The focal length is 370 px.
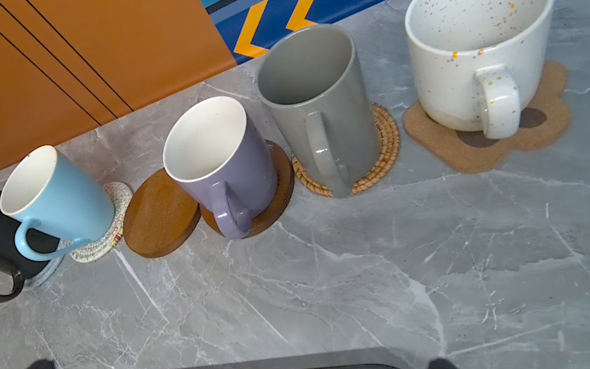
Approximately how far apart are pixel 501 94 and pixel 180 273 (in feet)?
1.03

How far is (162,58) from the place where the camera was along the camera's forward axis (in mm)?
530

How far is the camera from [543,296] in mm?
272

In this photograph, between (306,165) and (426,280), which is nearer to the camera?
(426,280)

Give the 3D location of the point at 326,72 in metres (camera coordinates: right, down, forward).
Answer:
(0.024, -0.090, 0.319)

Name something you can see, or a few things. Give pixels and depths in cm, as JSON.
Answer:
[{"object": "white woven coaster", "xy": [104, 241], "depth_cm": 43.5}, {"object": "paw-shaped coaster", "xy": [543, 115], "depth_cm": 32.4}, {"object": "grey woven coaster", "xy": [46, 272], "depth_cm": 44.7}, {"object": "tan woven coaster", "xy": [388, 149], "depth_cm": 36.0}]

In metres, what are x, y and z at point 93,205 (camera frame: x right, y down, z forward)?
(-0.239, 0.023, 0.414)

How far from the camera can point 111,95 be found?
1.875 ft

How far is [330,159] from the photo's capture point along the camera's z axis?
0.26 meters

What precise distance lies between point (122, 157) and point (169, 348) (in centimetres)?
28.5

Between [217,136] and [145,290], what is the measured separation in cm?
17.4

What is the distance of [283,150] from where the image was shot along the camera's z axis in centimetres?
40.1

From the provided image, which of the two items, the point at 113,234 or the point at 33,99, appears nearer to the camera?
the point at 113,234

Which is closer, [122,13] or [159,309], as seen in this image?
[159,309]

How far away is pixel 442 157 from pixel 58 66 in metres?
0.53

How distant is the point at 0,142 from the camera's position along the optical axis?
0.62m

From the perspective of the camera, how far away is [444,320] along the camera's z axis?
11.14 inches

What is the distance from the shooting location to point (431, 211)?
0.32 meters
